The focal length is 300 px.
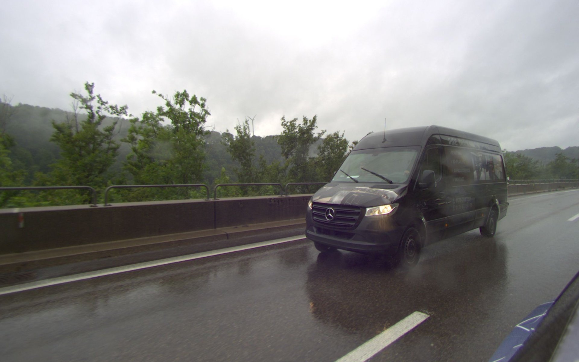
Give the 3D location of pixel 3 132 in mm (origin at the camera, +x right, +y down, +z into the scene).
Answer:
(-14249, -2199, 15123)

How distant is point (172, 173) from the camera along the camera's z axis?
48.3 ft

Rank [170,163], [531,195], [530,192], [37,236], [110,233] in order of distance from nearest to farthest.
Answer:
[37,236] → [110,233] → [170,163] → [531,195] → [530,192]

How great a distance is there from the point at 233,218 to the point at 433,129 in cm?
518

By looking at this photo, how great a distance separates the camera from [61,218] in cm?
558

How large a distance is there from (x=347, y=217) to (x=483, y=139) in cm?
468

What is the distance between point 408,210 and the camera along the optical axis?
4828mm

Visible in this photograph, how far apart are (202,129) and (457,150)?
57.3 ft

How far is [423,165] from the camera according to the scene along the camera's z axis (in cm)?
599

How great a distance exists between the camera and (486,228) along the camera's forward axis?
7.69 metres

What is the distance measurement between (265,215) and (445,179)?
190 inches

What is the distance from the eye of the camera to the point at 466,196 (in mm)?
6449

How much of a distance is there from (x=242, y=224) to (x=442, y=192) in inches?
195

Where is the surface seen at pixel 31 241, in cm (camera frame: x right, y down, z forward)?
(-449, 109, 529)

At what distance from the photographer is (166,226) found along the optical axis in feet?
22.5

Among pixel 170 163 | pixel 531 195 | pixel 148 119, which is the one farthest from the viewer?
pixel 531 195

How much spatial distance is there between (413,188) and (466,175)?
89.8 inches

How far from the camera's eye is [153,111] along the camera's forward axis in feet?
67.2

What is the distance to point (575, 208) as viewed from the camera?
1472cm

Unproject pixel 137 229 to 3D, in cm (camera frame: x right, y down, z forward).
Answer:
(-319, 108, 646)

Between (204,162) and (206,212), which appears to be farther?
(204,162)

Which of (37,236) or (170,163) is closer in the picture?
(37,236)

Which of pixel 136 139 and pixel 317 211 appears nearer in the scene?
pixel 317 211
